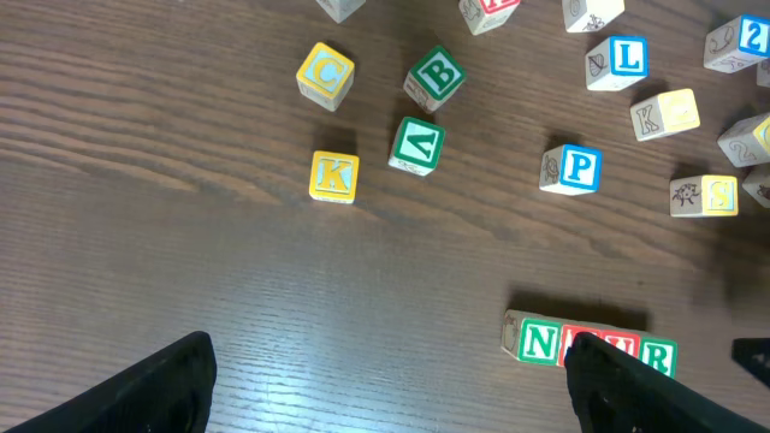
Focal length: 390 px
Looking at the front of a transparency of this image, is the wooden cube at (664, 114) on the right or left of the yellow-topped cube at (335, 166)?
right
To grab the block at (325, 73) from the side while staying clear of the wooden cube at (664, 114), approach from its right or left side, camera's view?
left
